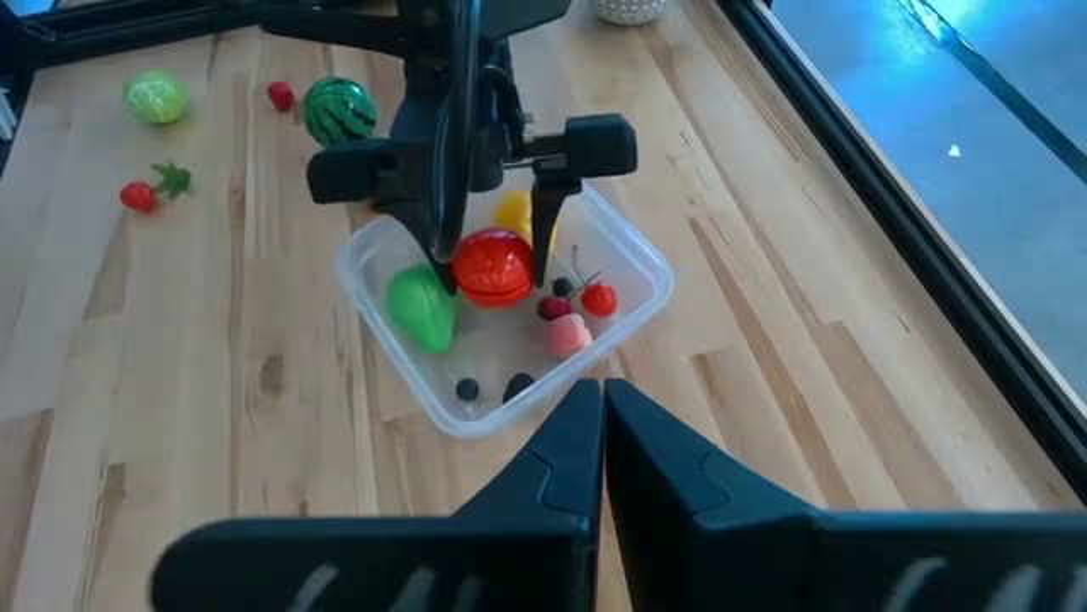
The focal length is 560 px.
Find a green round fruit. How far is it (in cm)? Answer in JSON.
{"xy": [337, 104], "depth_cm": 45.2}
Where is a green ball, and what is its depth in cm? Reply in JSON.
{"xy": [157, 99], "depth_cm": 49.7}
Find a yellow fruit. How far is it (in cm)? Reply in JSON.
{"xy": [515, 206], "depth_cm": 39.6}
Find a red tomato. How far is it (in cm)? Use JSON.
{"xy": [138, 194], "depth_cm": 45.7}
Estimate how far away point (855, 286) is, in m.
0.407
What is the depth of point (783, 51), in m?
0.518
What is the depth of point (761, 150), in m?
0.474
